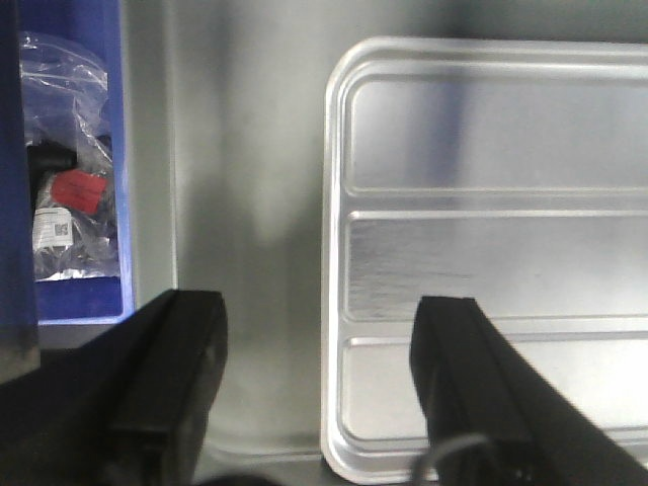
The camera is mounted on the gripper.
distance from camera to the point at (185, 431): 3.2in
straight-line distance the point at (620, 71) to the point at (290, 329): 5.6in
the point at (620, 71) z distance from camera: 6.6in
the point at (489, 222) depth from viewpoint: 6.8in
the point at (436, 70) observed depth: 6.4in
the point at (362, 380)/the point at (458, 428) closer to camera: the point at (458, 428)
